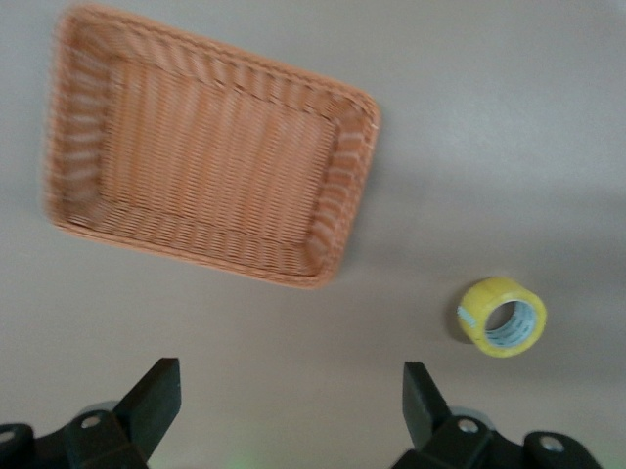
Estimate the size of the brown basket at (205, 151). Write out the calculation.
Actual size ≈ 34.1 cm
Opposite edges: (51, 111), (362, 189)
Apparent size = √((362 − 51)² + (189 − 111)²) = 321 px
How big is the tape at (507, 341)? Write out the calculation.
Actual size ≈ 12.5 cm
Opposite edges: (472, 286), (531, 345)
Apparent size = √((531 − 472)² + (345 − 286)²) = 83 px
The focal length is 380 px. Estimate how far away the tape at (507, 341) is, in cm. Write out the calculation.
Depth = focal length × actual size ÷ apparent size = 380 × 12.5 ÷ 83 = 57.2 cm
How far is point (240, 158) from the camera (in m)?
0.48
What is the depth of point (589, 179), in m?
0.54
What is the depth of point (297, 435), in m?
0.62
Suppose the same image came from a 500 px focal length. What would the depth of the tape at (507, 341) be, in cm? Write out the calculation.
Depth = focal length × actual size ÷ apparent size = 500 × 12.5 ÷ 83 = 75.3 cm
